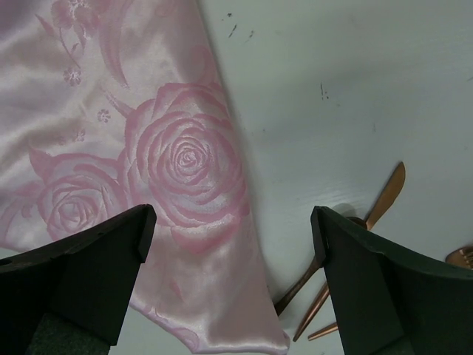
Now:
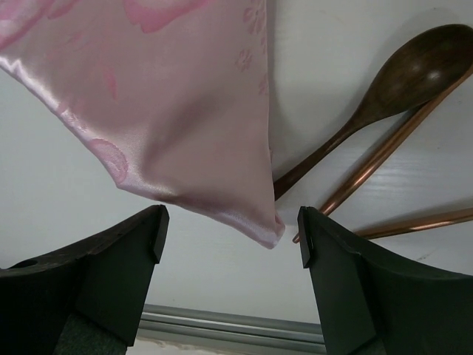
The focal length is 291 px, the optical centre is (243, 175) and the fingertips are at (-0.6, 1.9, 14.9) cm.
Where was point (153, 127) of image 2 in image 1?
[209, 315]
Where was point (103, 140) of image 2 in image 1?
[181, 327]
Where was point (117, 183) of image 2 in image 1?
[193, 351]
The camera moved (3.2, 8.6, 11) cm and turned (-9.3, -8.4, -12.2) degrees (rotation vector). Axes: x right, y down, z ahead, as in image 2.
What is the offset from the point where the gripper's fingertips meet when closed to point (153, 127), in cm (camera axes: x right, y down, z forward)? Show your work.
In image 1: (209, 315)
Lens distortion: small
Corrected for the turn = (209, 315) rotated by (9.3, 8.4, 12.2) degrees = (230, 254)
Disparity in y = 254 − 127 = 127 px
Pixels from centre = 254 − 175 = 79 px
Depth = (focal length × move down − pixels from centre × move ahead) ÷ disparity = (291 × 8.6 − 79 × 11) ÷ 127 = (2502.6 − 869) ÷ 127 = 1633.6 ÷ 127 = 12.9 cm
Right of the camera = (x − centre x) × depth ÷ focal length = (153 − 243) × 12.9 ÷ 291 = -4.0 cm
Down from the camera = (y − centre y) × depth ÷ focal length = (127 − 175) × 12.9 ÷ 291 = -2.1 cm
From the fingertips = (right, down, depth) − fingertips = (-4.0, -2.1, 12.9) − (-0.6, 1.9, 14.9) = (-3.4, -4.0, -2.0) cm
Would closing now pinch that exact spot? no
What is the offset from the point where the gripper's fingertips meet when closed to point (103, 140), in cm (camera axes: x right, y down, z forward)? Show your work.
In image 1: (181, 327)
Lens distortion: small
Corrected for the turn = (181, 327) rotated by (9.3, 8.4, 12.2) degrees = (204, 258)
Disparity in y = 258 − 140 = 118 px
Pixels from centre = 258 − 175 = 83 px
Depth = (focal length × move down − pixels from centre × move ahead) ÷ disparity = (291 × 8.6 − 83 × 11) ÷ 118 = (2502.6 − 913) ÷ 118 = 1589.6 ÷ 118 = 13.5 cm
Right of the camera = (x − centre x) × depth ÷ focal length = (103 − 243) × 13.5 ÷ 291 = -6.5 cm
Down from the camera = (y − centre y) × depth ÷ focal length = (140 − 175) × 13.5 ÷ 291 = -1.6 cm
From the fingertips = (right, down, depth) − fingertips = (-6.5, -1.6, 13.5) − (-0.6, 1.9, 14.9) = (-5.9, -3.5, -1.4) cm
Would closing now pinch that exact spot? no
